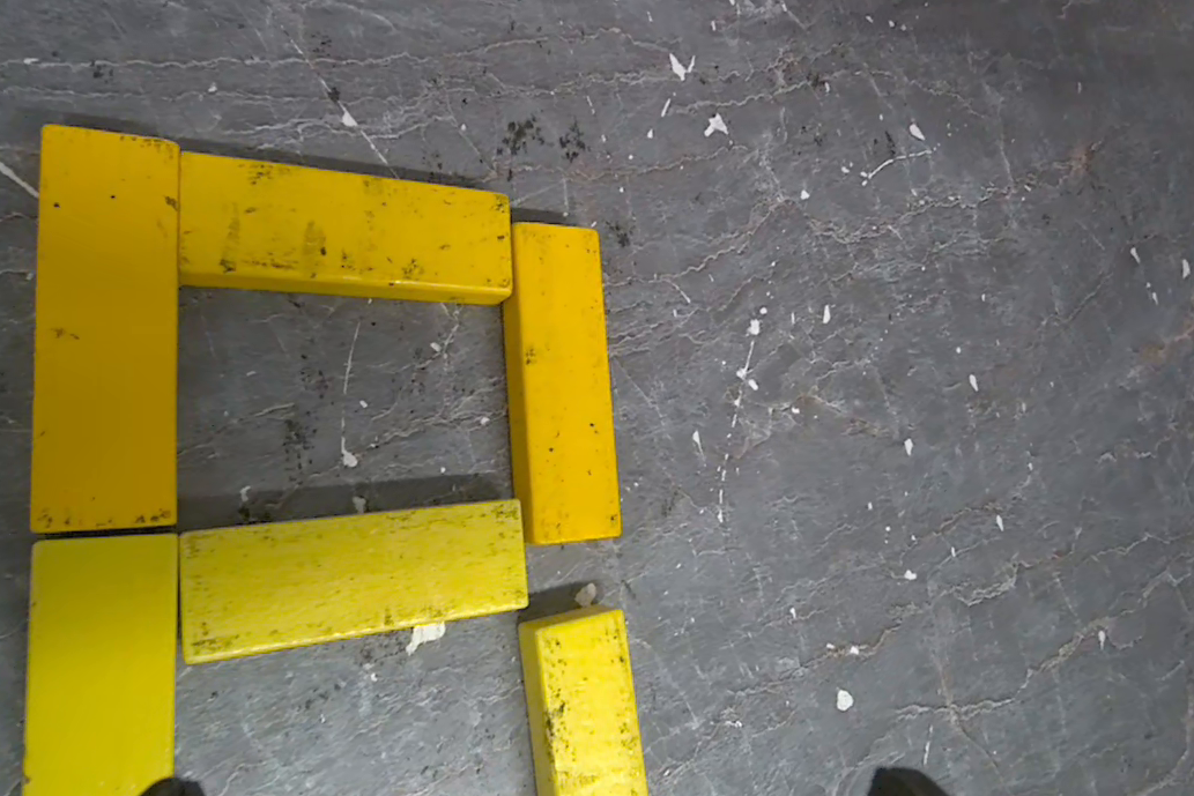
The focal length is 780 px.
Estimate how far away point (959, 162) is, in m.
0.35
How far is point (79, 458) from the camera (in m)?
0.18
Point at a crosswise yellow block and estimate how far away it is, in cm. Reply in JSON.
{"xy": [104, 584], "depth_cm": 17.6}
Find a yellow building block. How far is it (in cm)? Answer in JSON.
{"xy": [366, 574], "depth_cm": 20.1}
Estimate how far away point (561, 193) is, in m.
0.26
